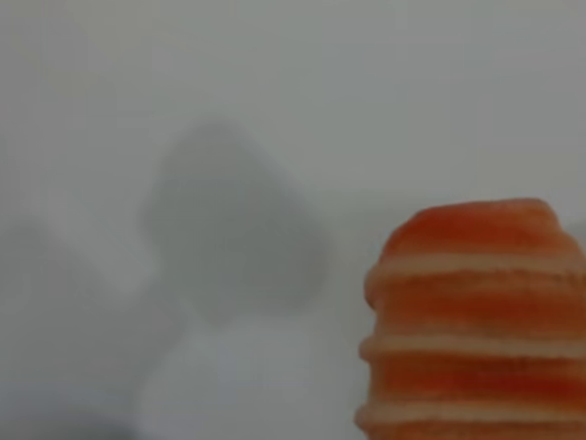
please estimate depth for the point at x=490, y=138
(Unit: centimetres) 29.1 cm
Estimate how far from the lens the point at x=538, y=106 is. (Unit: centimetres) 28.9 cm
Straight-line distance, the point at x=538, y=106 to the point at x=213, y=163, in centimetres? 13.3 cm
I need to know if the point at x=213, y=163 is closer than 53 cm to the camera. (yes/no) yes
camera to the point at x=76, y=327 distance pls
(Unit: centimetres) 32.9 cm
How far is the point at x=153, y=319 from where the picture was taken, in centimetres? 31.5 cm
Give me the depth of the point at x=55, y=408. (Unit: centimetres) 31.3 cm
